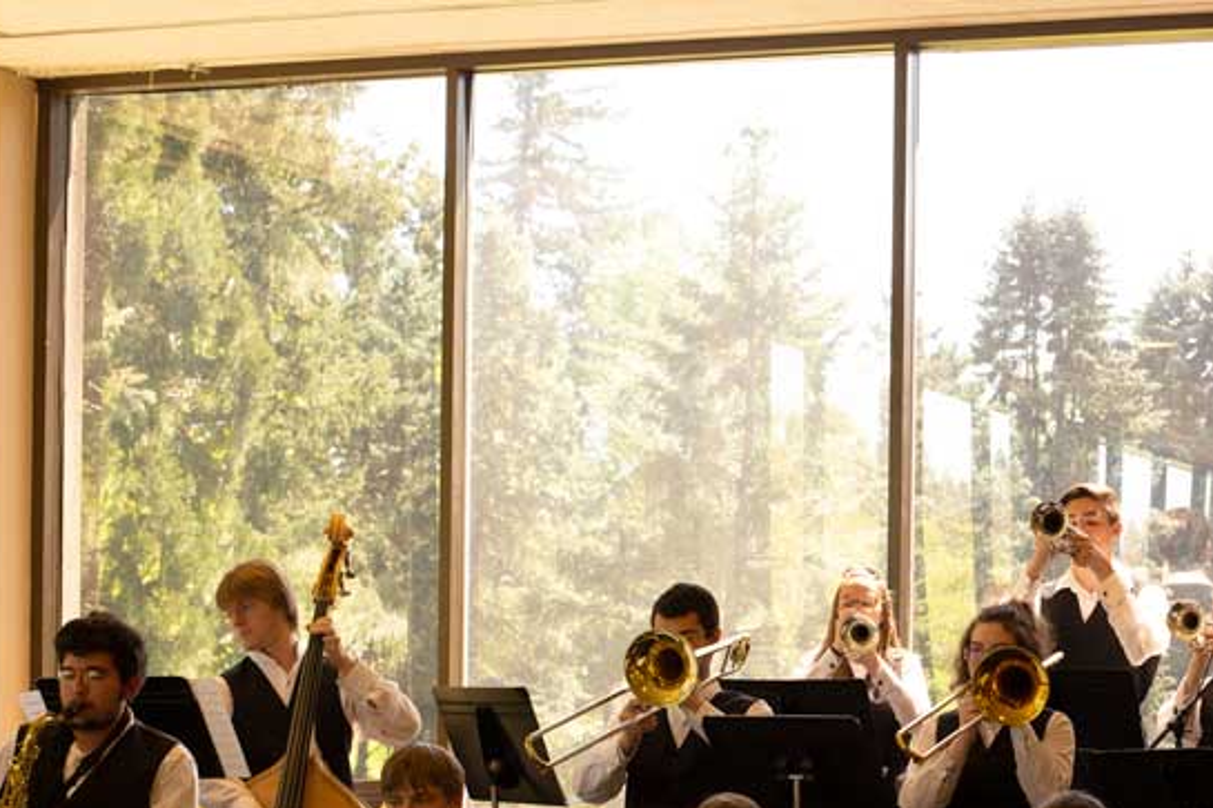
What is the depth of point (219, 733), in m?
7.574
